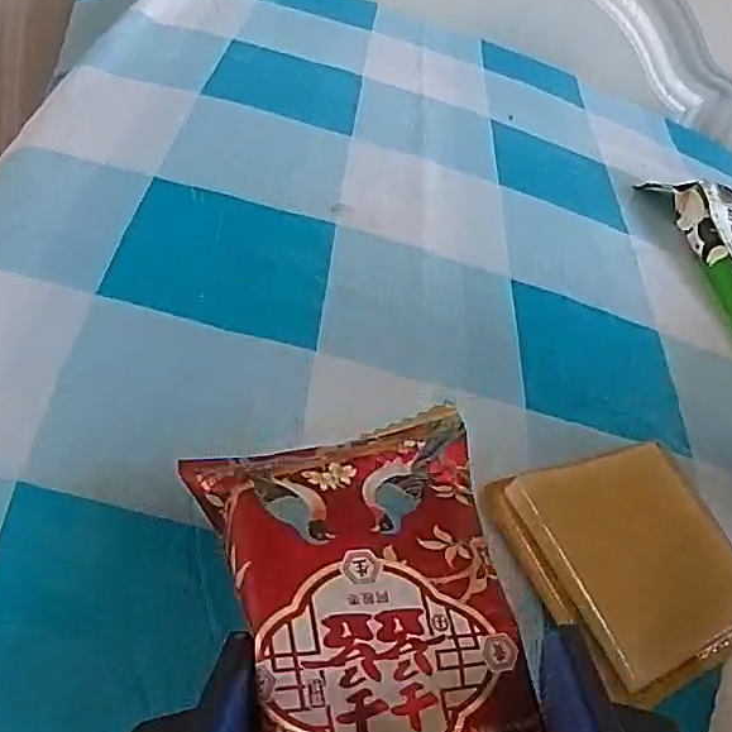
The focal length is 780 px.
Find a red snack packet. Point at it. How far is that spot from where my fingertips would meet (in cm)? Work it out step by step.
Where the fingertips would meet: pixel (403, 655), depth ≈ 13.1 cm
Red snack packet: pixel (386, 628), depth ≈ 11.4 cm
Ahead = object depth - fingertip depth = 11.4 - 13.1 = -1.7 cm
Right of the fingertips ≈ -0.2 cm
Down from the fingertips ≈ -0.9 cm
Total distance = sqrt(ahead^2 + right^2 + down^2) = sqrt((-1.7)^2 + (-0.2)^2 + (-0.9)^2) = 1.9 cm
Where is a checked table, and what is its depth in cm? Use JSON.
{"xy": [215, 262], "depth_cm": 19.6}
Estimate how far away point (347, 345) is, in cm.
19.4
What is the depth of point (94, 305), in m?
0.173
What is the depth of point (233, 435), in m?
0.165
